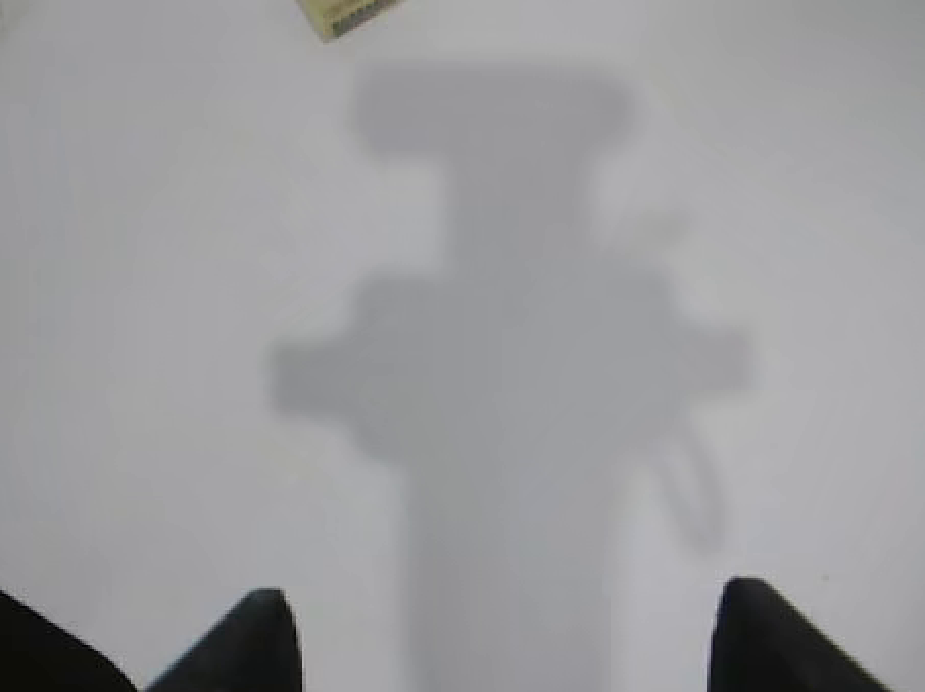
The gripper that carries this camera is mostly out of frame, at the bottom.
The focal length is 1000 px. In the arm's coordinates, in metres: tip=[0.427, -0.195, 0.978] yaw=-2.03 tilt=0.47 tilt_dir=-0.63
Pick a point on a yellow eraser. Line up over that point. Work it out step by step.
Yellow eraser: at (329, 27)
Going straight down, the gripper lands at: (447, 554)
Offset right in the image ≈ -0.035 m
Offset up in the image ≈ 0.163 m
Image right, in the arm's axes = (cos(yaw), sin(yaw)) = (cos(-2.03), sin(-2.03)) = (-0.443, -0.896)
Image up, in the arm's axes = (-sin(yaw), cos(yaw)) = (0.896, -0.443)
Move = offset right × image right + offset up × image up = -0.035 × (-0.443, -0.896) + 0.163 × (0.896, -0.443) = (0.162, -0.041) m
New position = tip + move = (0.427, -0.195) + (0.162, -0.041) = (0.589, -0.236) m
Length of the move = √(0.162² + (-0.041)²) = 0.167 m
Lined up to begin with (within 0.02 m)? 0.167 ≥ 0.02, so no
